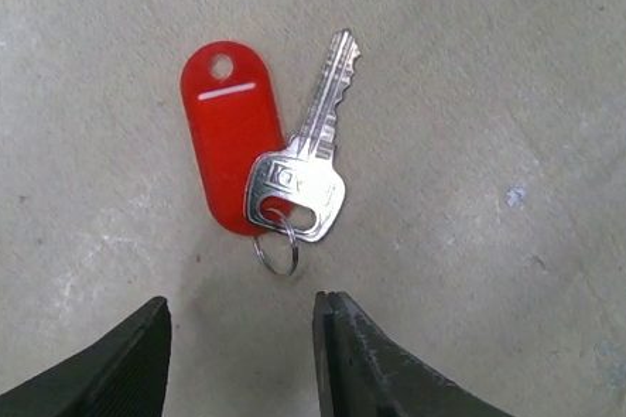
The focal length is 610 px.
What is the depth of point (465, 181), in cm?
15.5
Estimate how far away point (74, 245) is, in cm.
15.9
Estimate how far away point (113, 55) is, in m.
0.15
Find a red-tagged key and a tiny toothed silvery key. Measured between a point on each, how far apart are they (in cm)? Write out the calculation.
Red-tagged key: at (231, 108), depth ~ 15.0 cm
Tiny toothed silvery key: at (293, 175), depth ~ 15.4 cm
Offset in the image plane ~ 2.3 cm
Depth offset = 15.4 - 15.0 = 0.4 cm
Distance = sqrt(offset in the image plane**2 + depth offset**2) = sqrt(2.3**2 + 0.4**2) = 2.3 cm
